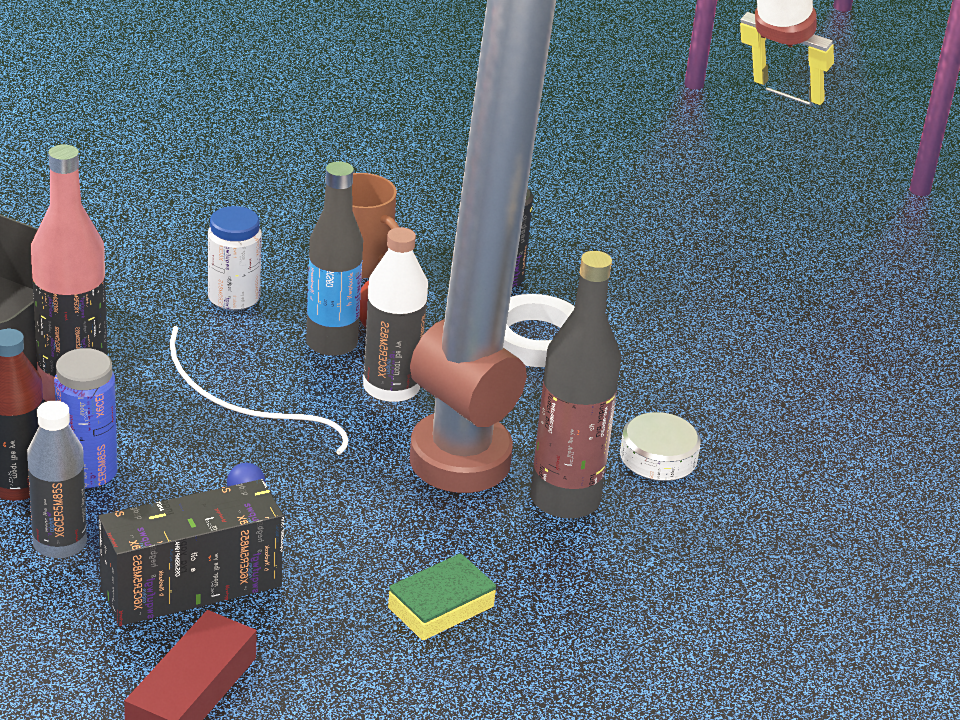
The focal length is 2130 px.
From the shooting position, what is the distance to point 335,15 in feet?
10.24

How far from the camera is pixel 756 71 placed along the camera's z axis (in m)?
2.40

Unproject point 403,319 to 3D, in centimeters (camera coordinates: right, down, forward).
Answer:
(-8.3, -4.4, 231.0)

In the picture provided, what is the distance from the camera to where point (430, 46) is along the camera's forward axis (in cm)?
306.6

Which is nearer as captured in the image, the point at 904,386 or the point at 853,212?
the point at 904,386

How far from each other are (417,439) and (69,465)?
39.0 centimetres

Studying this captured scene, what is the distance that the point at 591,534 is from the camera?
221.6 cm

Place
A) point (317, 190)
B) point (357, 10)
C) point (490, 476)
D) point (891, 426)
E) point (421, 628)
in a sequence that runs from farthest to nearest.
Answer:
1. point (357, 10)
2. point (317, 190)
3. point (891, 426)
4. point (490, 476)
5. point (421, 628)

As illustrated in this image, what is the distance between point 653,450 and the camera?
2282mm

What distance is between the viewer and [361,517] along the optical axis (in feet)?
7.25

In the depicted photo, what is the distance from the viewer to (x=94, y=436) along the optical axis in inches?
85.39

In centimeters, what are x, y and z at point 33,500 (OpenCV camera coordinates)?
(-43.9, 13.8, 209.1)

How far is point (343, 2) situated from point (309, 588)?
50.76 inches

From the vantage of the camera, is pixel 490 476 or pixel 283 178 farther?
pixel 283 178

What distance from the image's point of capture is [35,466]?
2061 millimetres

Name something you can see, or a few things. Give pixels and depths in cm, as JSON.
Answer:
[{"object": "jar", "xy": [90, 409], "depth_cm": 214.7}]

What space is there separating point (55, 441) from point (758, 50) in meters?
0.90

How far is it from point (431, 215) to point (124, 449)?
60.1cm
